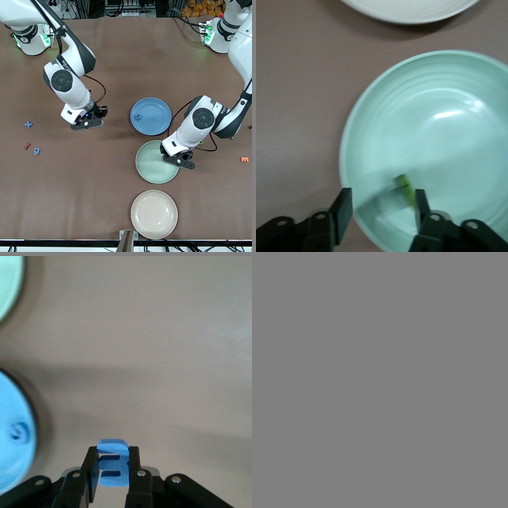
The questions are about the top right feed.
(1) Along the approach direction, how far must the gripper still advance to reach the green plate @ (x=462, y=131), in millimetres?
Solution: The green plate @ (x=462, y=131): 49mm.
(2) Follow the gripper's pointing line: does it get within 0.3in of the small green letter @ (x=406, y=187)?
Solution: Nope.
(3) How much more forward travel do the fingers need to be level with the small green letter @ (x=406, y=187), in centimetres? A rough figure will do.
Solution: 3cm or so.
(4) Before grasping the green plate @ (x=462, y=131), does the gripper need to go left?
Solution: Nope.
